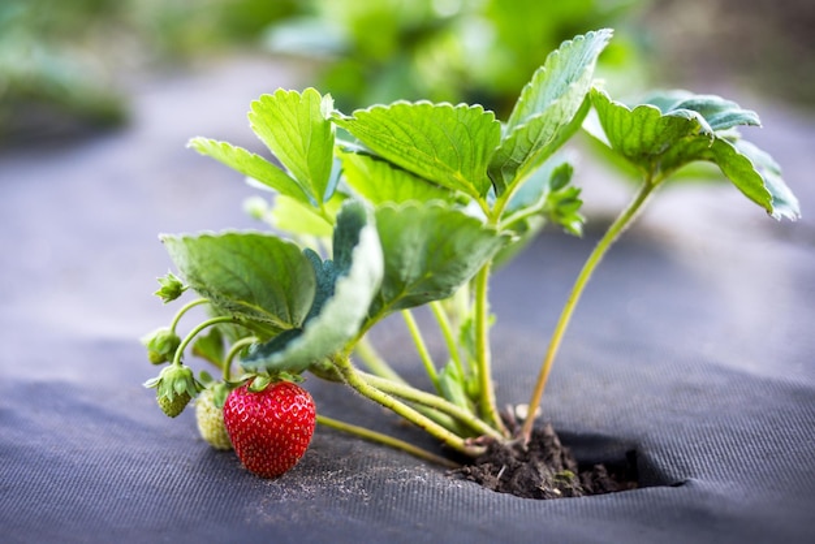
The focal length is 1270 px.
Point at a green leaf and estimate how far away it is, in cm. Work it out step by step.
Pixel: (695, 142)
Endpoints: (591, 95), (797, 202)
Span in the image = √((797 − 591)² + (202 − 95)²) = 232 px
Real span ≈ 8.3 cm
Distance from the camera = focal length × real span ÷ span in the image = 1270 × 8.3 ÷ 232 = 45.4 cm
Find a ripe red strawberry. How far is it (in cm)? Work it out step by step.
Pixel: (270, 426)
Endpoints: (258, 475), (281, 381)
Span in the image = √((281 − 258)² + (475 − 381)²) = 97 px
Real span ≈ 3.4 cm
Distance from the camera = focal length × real span ÷ span in the image = 1270 × 3.4 ÷ 97 = 44.5 cm
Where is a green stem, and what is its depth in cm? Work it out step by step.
Pixel: (576, 297)
Endpoints: (521, 435), (649, 177)
Span in the image = √((649 − 521)² + (435 − 177)²) = 288 px
Real span ≈ 11.3 cm
Distance from the camera = focal length × real span ÷ span in the image = 1270 × 11.3 ÷ 288 = 49.8 cm
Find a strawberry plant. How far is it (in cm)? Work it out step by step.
Pixel: (415, 244)
Endpoints: (150, 358), (733, 103)
Span in the image = √((733 − 150)² + (358 − 103)²) = 636 px
Real span ≈ 22.2 cm
Distance from the camera = focal length × real span ÷ span in the image = 1270 × 22.2 ÷ 636 = 44.3 cm
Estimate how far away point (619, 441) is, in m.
0.51
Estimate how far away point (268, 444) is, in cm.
44.6
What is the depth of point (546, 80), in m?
0.44
